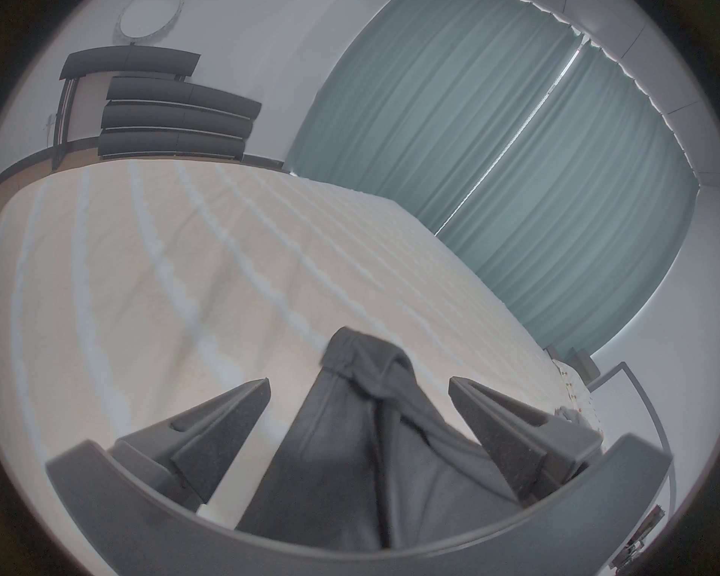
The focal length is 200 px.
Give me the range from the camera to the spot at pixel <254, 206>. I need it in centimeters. 25.9cm
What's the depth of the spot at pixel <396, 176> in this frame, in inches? 53.1in
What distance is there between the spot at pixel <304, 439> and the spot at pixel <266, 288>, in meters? 0.132m
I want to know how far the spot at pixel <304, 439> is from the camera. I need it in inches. 4.0in
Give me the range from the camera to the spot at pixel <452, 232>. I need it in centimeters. 126.0cm
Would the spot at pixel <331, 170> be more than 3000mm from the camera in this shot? no
